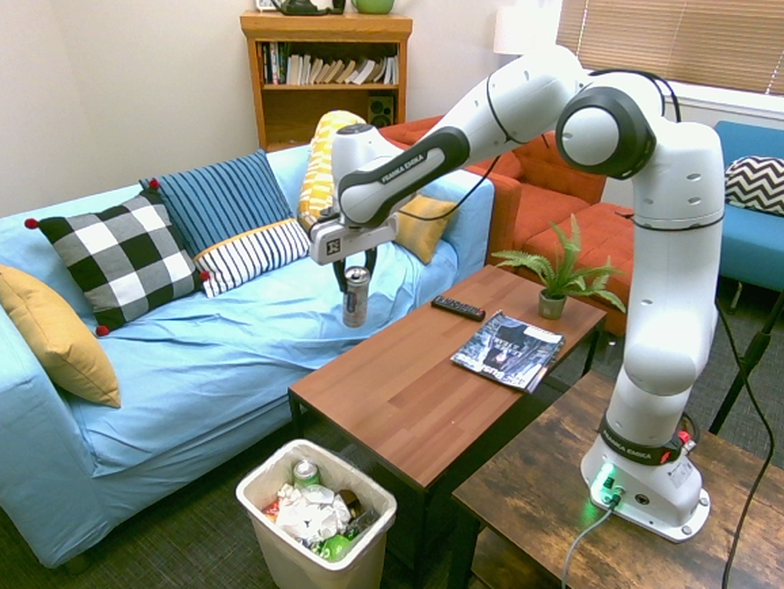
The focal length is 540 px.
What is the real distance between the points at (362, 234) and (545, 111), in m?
0.461
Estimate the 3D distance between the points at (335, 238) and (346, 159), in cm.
16.0
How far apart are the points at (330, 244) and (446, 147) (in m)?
0.351
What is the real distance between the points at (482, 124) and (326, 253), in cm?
41.2
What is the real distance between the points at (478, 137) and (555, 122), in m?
0.108
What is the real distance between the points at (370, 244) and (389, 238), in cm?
4.9
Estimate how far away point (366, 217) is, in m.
0.899
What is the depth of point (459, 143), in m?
0.784
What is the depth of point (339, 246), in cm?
107.3
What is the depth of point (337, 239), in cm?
106.2
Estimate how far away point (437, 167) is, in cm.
81.1
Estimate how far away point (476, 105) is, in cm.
77.5
